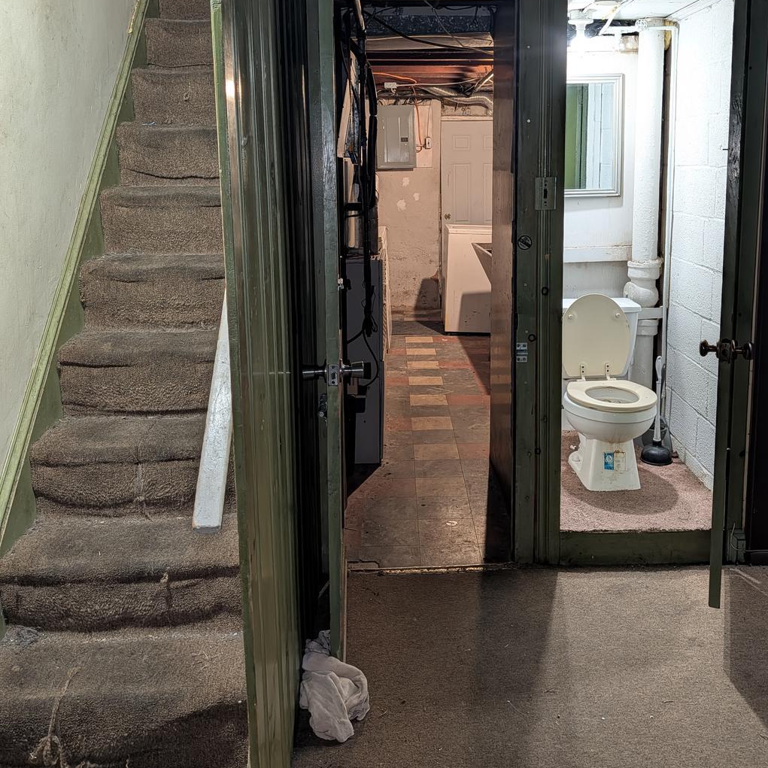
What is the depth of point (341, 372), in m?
2.272
